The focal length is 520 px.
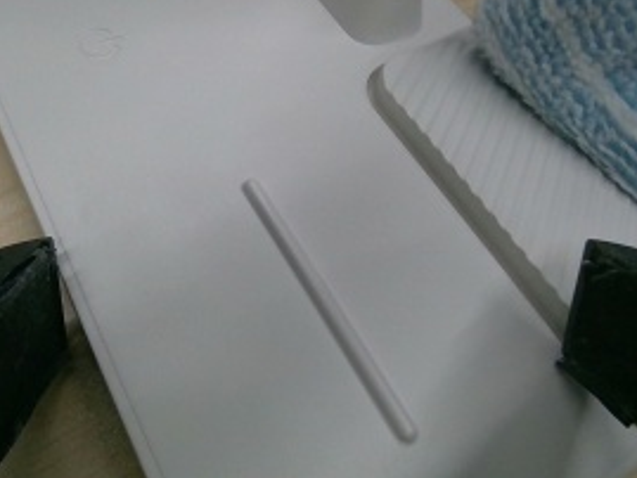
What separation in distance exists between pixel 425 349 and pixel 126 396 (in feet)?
0.170

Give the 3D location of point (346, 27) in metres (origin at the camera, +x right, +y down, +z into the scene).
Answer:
(0.007, -0.055, 0.133)

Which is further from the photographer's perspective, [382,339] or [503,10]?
[503,10]

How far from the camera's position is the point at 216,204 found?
9.6 cm

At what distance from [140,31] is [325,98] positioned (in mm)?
44

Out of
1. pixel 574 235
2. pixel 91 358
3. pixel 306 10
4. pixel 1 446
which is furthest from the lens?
pixel 306 10

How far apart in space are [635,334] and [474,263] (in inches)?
1.19

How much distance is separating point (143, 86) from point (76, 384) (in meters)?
0.060

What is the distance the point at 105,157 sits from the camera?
3.73 inches

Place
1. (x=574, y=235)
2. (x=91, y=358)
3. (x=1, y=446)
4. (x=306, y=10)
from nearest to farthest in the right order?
(x=1, y=446), (x=91, y=358), (x=574, y=235), (x=306, y=10)

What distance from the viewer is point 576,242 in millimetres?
108

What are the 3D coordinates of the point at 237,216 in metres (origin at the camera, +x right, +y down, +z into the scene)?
(-0.015, -0.004, 0.096)

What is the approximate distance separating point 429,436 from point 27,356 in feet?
0.213

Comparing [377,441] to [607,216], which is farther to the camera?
[607,216]

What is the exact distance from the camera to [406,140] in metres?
0.117

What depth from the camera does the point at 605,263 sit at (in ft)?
0.279

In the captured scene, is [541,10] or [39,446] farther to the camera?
[541,10]

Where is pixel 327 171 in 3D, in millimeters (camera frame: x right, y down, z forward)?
(2, -14, 106)

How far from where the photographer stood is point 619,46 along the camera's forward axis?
124mm

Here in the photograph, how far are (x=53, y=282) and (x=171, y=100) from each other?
0.045 m

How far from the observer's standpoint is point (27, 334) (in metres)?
0.071

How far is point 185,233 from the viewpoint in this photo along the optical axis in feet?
0.304

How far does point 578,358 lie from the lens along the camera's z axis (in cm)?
9.2
